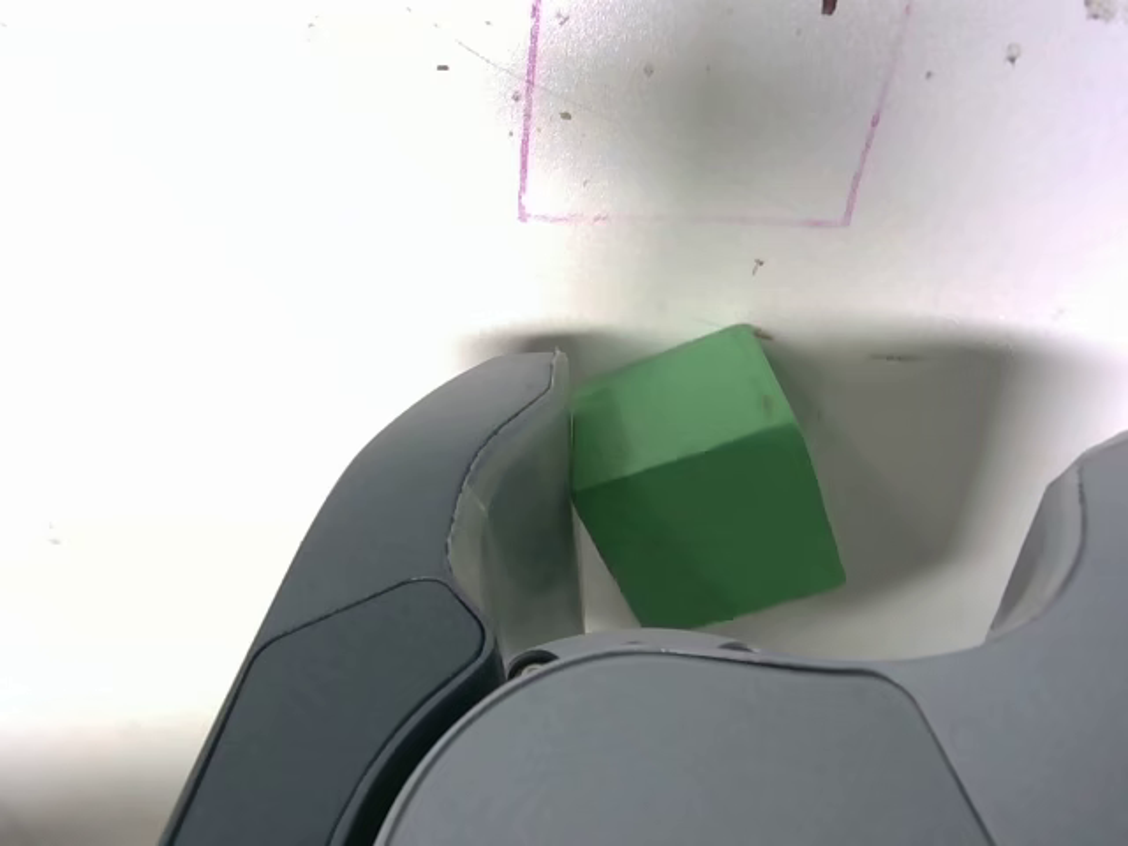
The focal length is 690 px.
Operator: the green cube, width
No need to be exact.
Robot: About 4 centimeters.
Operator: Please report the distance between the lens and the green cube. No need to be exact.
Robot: About 12 centimeters.
